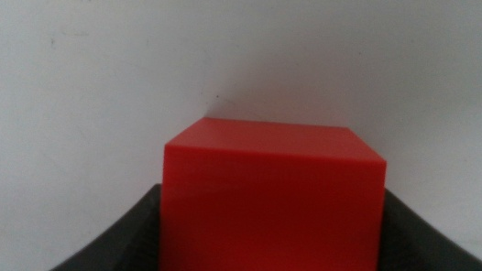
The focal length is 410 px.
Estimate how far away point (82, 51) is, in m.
0.137
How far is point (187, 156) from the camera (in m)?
0.095
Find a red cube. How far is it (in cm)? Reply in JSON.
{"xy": [273, 193], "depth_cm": 9.4}
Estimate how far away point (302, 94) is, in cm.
13.2
